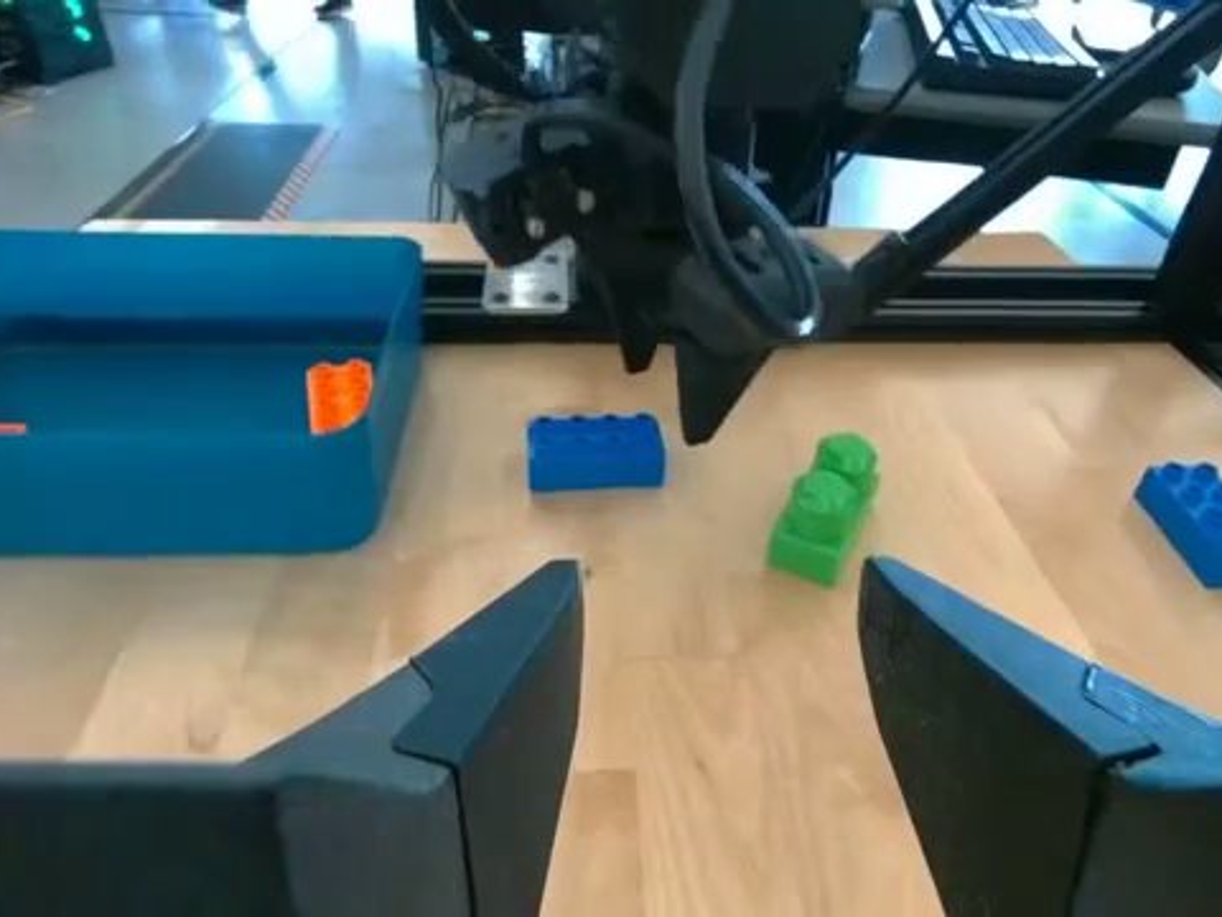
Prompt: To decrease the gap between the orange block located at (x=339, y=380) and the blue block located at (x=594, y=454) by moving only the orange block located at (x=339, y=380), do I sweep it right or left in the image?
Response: Right

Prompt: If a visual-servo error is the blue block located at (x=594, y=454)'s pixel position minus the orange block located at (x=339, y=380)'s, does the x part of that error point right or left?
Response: Right

